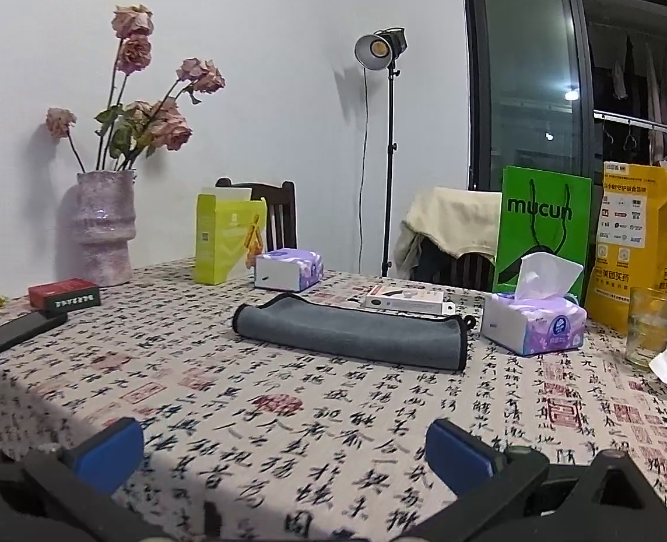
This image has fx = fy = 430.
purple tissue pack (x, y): (534,324)
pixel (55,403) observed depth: 0.333 metres.
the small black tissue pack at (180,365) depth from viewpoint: No small black tissue pack visible.
